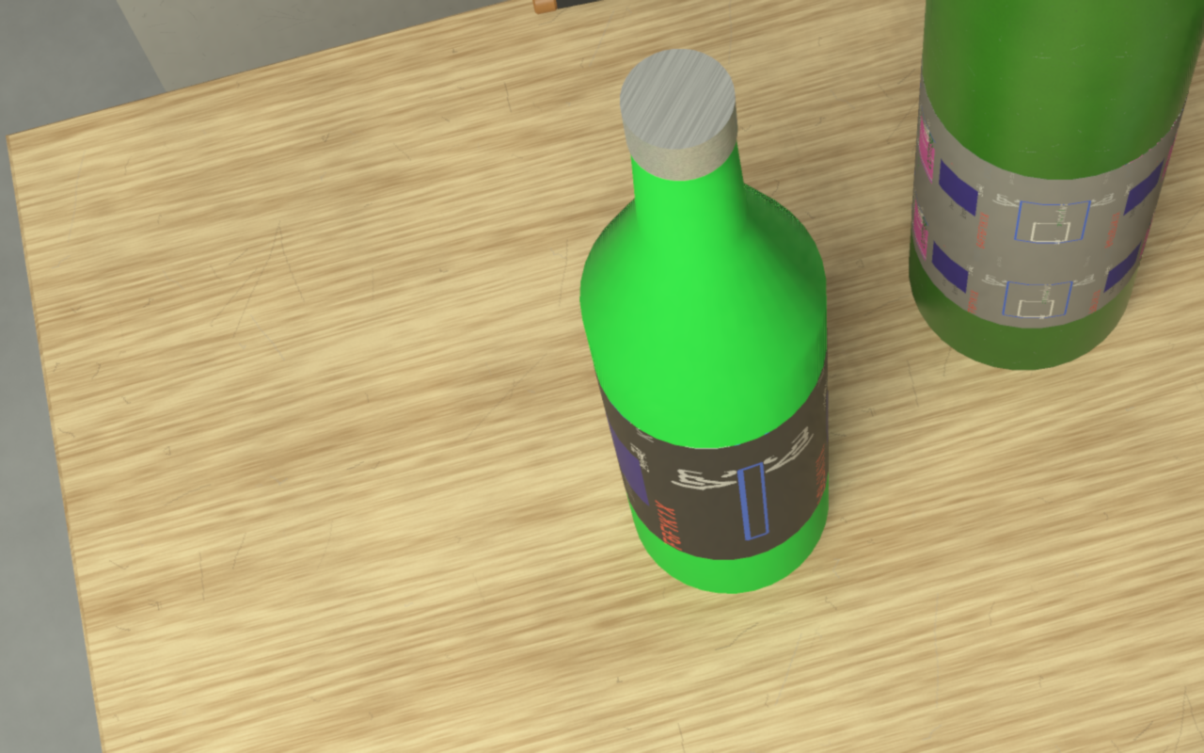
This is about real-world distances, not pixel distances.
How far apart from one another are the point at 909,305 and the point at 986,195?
13.7 cm

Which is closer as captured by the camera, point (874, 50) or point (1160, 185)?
point (1160, 185)

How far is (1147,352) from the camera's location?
0.849 metres

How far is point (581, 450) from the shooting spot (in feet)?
2.810

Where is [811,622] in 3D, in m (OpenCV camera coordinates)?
(0.078, 0.092, 0.820)

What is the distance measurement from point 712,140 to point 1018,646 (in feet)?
1.044

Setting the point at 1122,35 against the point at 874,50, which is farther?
the point at 874,50

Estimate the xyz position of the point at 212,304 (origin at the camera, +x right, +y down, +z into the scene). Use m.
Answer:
(-0.160, -0.030, 0.898)

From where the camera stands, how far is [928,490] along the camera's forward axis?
0.836 m

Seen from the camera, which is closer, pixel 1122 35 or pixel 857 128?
pixel 1122 35

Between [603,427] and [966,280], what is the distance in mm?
156

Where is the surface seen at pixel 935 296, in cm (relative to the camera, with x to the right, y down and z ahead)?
(12.7, -3.0, 83.4)

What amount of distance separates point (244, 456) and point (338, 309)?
0.235ft

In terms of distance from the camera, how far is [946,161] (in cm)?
73.8

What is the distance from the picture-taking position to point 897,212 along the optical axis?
34.80 inches

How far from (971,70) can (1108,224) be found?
102 mm

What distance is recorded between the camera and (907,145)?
35.26 inches

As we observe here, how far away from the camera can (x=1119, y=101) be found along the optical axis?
0.667 metres

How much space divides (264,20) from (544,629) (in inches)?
28.64

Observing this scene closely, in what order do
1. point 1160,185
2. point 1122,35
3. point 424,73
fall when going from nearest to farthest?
point 1122,35
point 1160,185
point 424,73

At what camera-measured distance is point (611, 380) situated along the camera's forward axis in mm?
675

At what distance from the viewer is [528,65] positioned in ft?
3.047

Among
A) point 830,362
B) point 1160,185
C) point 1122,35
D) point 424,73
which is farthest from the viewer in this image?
point 424,73
